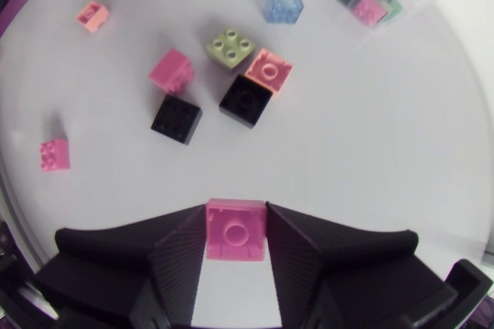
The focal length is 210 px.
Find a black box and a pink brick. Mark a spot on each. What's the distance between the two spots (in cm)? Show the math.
Black box: at (246, 99), depth ≈ 16.1 cm
Pink brick: at (236, 216), depth ≈ 9.5 cm
Offset across the image ≈ 7.3 cm
Depth offset = 16.1 - 9.5 = 6.6 cm
Total distance = sqrt(offset across the image^2 + depth offset^2) = sqrt(7.3^2 + 6.6^2) = 9.8 cm
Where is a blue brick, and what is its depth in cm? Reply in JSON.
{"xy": [283, 10], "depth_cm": 16.4}
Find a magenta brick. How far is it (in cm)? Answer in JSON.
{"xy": [171, 74], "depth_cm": 14.6}
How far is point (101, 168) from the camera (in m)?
0.168
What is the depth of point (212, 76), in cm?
17.9
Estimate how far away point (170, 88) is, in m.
0.152
